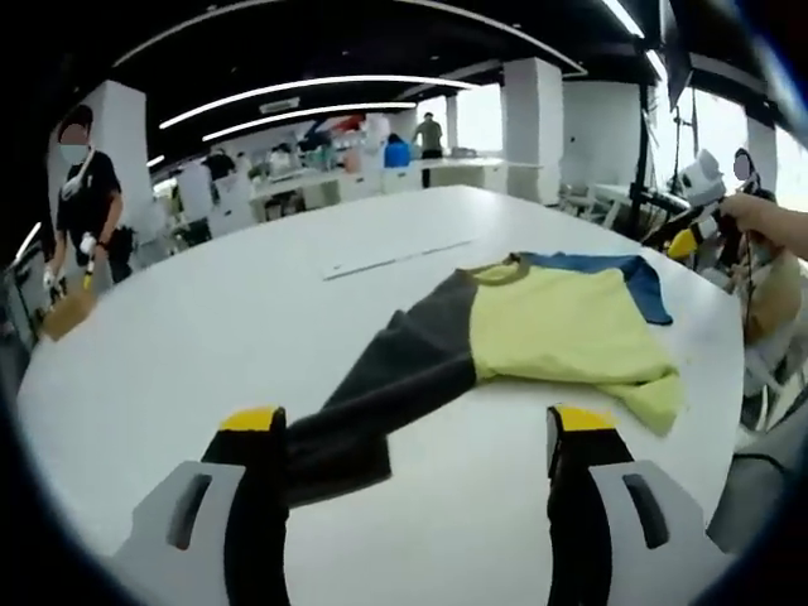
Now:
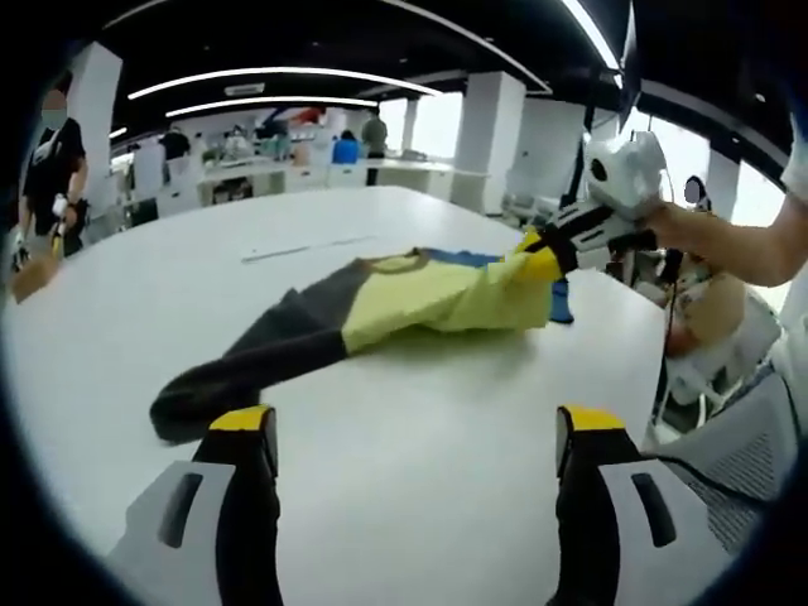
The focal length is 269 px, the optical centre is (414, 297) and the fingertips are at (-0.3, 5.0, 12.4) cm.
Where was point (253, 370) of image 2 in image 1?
[381, 414]
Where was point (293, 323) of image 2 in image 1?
[411, 352]
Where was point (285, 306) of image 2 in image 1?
[396, 332]
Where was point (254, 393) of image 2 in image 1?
[380, 439]
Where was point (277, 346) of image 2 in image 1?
[405, 383]
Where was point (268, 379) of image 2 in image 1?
[397, 422]
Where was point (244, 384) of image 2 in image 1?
[372, 432]
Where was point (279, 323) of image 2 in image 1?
[395, 354]
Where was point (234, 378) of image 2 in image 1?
[358, 426]
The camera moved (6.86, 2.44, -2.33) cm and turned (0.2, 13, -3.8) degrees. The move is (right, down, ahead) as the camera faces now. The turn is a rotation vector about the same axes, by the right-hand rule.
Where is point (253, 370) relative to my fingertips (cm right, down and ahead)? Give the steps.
Match in image 1: (381, 414)
Lens distortion: too large to triangulate
Estimated depth ≈ 19.8 cm
Right of the camera ≈ -14.2 cm
Down from the camera ≈ 6.4 cm
Offset = (right, down, depth) − fingertips = (-14.2, 6.4, 19.8) − (-0.3, 5.0, 12.4) = (-13.9, 1.4, 7.4) cm
Would closing now pinch that exact spot? no
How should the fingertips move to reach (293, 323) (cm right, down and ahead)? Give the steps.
Match in image 1: (411, 352)
Lens distortion: too large to triangulate
Estimated depth ≈ 27.3 cm
Right of the camera ≈ -13.3 cm
Down from the camera ≈ 2.9 cm
Offset = (right, down, depth) − fingertips = (-13.3, 2.9, 27.3) − (-0.3, 5.0, 12.4) = (-13.0, -2.1, 14.9) cm
Would closing now pinch that exact spot? no
